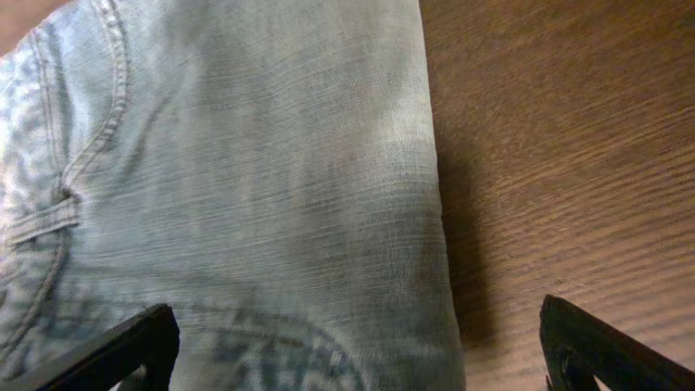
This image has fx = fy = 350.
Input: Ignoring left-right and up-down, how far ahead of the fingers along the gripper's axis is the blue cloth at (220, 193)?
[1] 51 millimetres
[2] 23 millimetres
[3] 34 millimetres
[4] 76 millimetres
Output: 1
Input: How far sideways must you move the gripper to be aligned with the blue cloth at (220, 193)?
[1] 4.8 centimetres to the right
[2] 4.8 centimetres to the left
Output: 2
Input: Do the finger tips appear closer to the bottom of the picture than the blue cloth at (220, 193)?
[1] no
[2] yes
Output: 2
